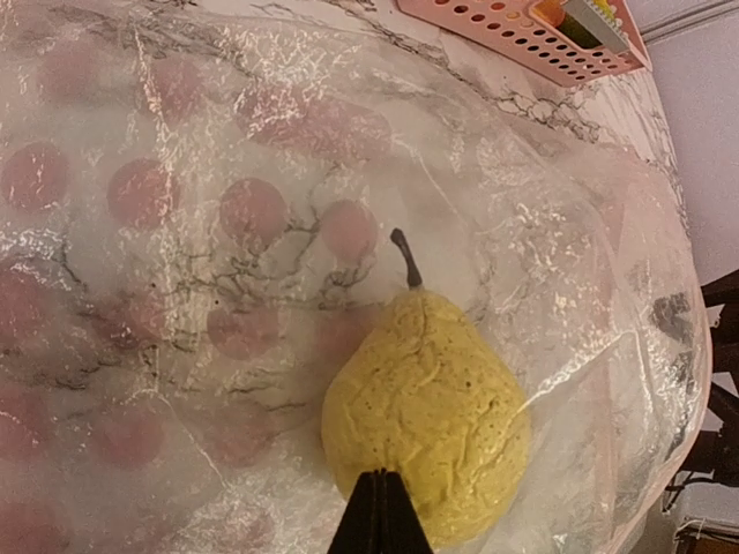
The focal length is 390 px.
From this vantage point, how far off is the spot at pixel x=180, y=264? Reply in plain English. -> The image puts the spot at pixel x=180, y=264 at a depth of 4.7 in.
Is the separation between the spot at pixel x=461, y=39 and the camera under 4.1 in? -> no
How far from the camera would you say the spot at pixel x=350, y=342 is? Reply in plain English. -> The spot at pixel x=350, y=342 appears at a camera distance of 6.1 in.
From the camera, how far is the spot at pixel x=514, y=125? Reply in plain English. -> The camera is separated from the spot at pixel x=514, y=125 by 9.2 in.
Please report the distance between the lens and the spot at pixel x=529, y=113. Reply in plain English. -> The spot at pixel x=529, y=113 appears at a camera distance of 9.7 in.
